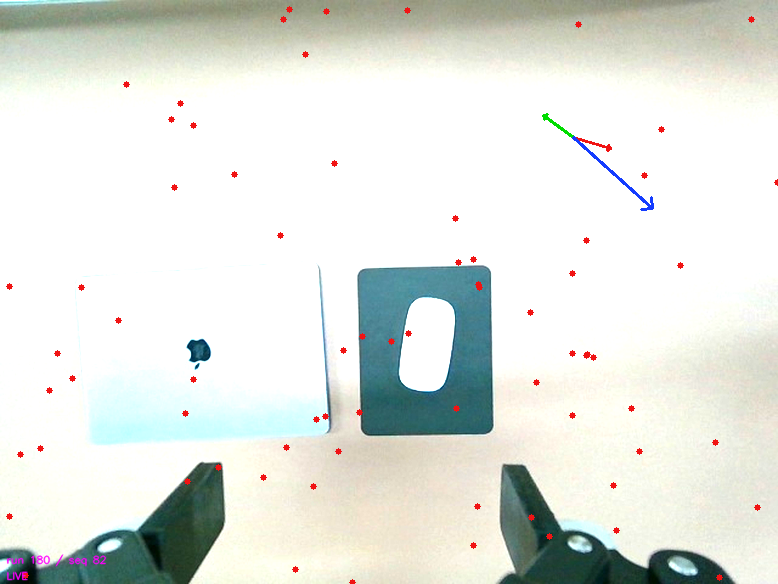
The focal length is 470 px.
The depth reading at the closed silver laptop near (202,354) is 23 inches.
